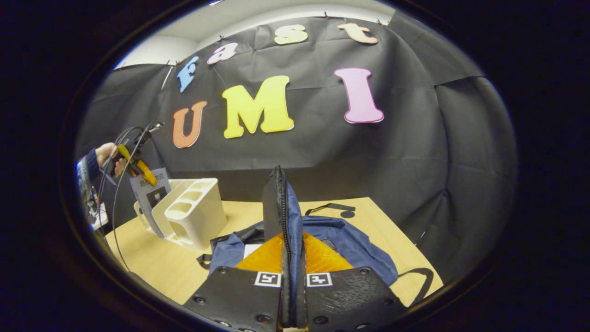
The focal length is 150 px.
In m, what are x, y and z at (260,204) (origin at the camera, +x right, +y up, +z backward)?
(-0.155, -0.134, -0.715)

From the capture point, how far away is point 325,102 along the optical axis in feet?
1.738

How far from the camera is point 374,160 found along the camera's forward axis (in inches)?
22.23

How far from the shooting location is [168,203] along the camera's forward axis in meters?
0.390

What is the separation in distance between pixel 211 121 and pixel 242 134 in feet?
0.726

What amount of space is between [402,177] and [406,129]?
242 millimetres

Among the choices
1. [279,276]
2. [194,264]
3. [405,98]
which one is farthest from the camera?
[405,98]

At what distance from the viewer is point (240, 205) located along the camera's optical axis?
28.14 inches

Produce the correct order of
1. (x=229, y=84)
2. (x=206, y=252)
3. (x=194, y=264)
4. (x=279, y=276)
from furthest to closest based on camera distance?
(x=229, y=84), (x=206, y=252), (x=194, y=264), (x=279, y=276)

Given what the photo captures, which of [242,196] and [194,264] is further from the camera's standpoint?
[242,196]

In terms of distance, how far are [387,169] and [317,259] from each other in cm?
62.4

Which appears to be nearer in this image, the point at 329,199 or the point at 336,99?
the point at 336,99

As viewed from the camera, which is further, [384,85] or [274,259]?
[384,85]

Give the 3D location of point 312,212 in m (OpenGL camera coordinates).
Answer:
(0.082, -0.151, -0.604)

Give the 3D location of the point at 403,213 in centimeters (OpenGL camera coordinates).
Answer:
(56.1, -19.0, -59.8)

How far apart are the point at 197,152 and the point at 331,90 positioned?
76.4 cm

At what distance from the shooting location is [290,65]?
1.688 ft

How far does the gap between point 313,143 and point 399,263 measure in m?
0.560

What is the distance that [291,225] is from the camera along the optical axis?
0.136 meters

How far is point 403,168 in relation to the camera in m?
0.536

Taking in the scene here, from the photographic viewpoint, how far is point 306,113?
1.847 feet

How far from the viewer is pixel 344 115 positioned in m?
0.523

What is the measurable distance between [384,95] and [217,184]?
0.757m
